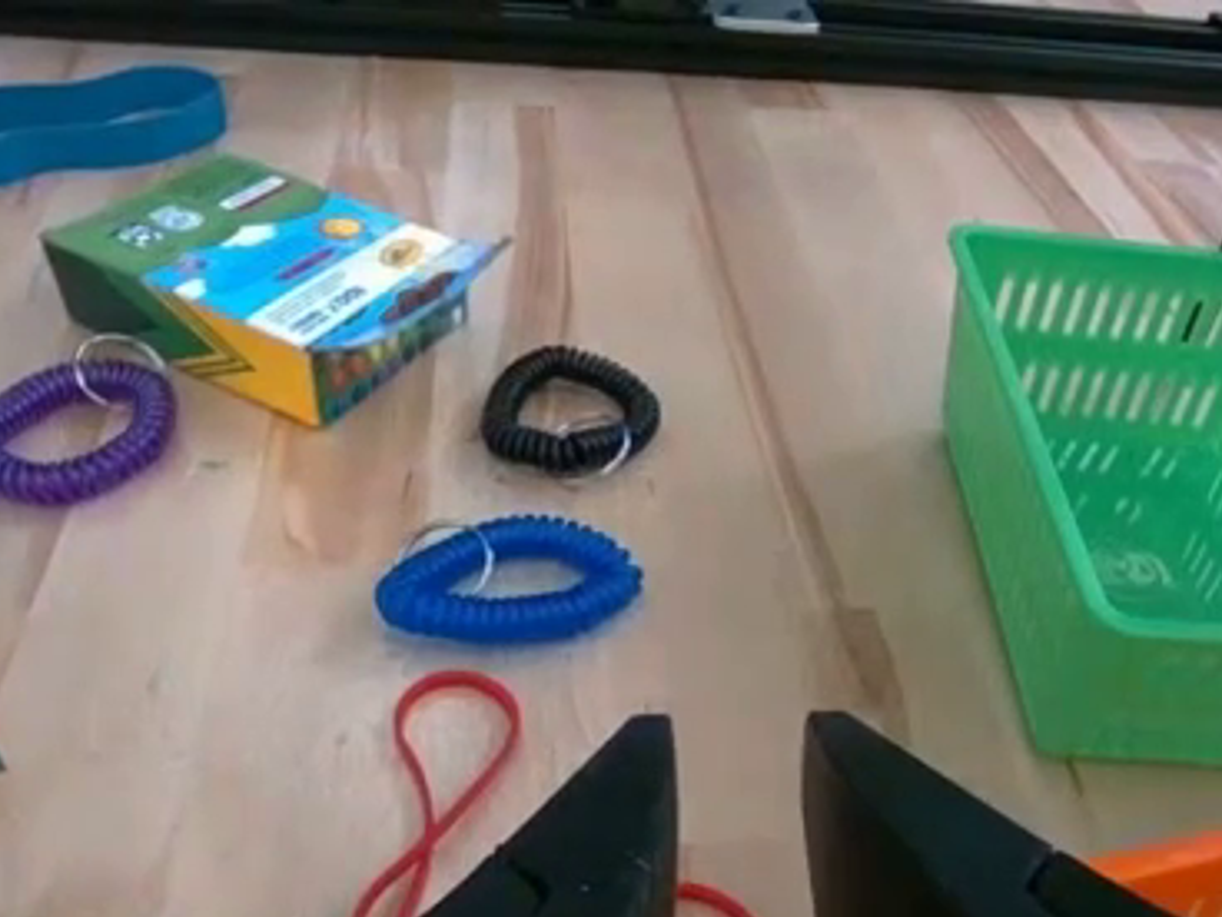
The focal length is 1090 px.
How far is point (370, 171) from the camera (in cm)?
40.8
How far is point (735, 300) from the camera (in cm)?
36.7
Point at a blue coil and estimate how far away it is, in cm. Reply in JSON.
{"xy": [549, 616], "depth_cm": 24.6}
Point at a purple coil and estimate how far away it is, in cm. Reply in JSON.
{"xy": [54, 483], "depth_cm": 26.4}
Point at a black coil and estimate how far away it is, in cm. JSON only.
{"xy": [579, 450], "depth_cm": 28.9}
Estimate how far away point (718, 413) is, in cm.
32.2
